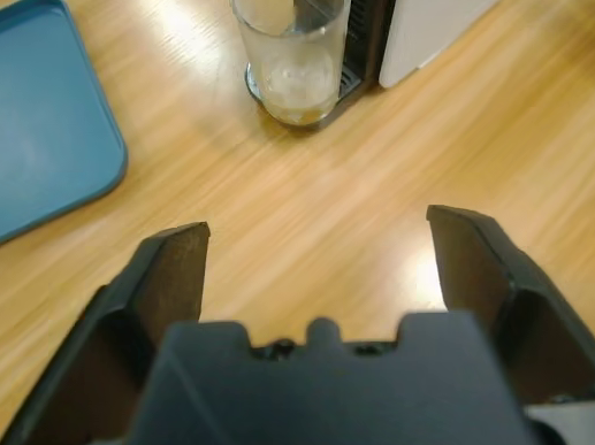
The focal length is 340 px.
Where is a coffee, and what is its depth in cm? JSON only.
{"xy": [297, 86], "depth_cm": 23.7}
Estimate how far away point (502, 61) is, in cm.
31.8
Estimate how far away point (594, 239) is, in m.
0.272
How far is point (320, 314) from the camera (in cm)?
25.9
